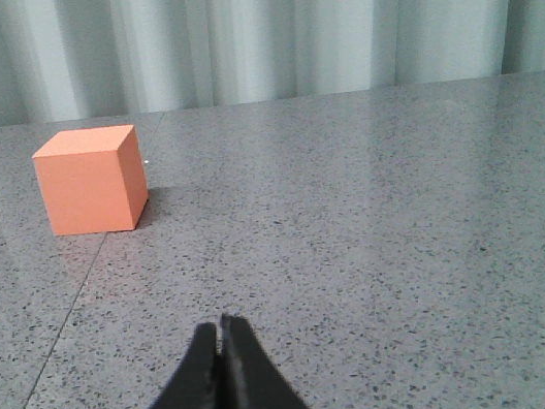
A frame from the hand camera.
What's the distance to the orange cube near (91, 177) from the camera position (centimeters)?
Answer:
Roughly 35.5 cm
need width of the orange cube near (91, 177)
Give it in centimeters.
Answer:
Roughly 7.9 cm
